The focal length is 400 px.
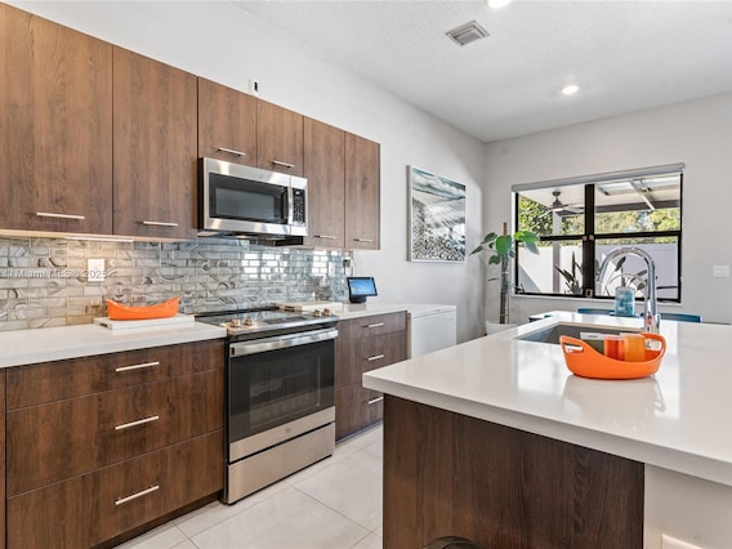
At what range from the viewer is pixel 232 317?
2.36m

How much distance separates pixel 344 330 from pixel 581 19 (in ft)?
8.72

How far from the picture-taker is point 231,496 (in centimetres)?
200

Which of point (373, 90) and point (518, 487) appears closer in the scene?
point (518, 487)

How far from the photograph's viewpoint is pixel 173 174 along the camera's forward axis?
2059 mm

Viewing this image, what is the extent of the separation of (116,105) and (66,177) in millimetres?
422

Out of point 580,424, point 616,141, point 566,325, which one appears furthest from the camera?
point 616,141

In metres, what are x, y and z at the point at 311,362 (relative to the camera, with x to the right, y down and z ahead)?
(-0.34, 0.54, 2.42)

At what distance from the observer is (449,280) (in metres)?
4.71

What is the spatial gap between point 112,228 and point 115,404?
0.80m

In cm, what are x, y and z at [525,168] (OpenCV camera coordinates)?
(204, -136, 517)

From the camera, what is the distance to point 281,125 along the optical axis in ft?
8.42

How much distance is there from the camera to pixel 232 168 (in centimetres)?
225

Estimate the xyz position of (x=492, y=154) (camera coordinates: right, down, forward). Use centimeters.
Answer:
(171, -163, 545)

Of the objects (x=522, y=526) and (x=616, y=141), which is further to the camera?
(x=616, y=141)

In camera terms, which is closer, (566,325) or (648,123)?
(566,325)

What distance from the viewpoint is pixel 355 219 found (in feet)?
10.3

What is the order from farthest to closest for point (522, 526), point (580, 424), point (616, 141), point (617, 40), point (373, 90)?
point (616, 141), point (373, 90), point (617, 40), point (522, 526), point (580, 424)

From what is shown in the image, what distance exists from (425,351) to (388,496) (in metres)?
2.34

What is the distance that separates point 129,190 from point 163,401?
3.34 feet

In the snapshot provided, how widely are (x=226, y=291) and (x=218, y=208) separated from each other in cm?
65

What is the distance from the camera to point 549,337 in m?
2.14

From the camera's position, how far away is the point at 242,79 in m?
2.70
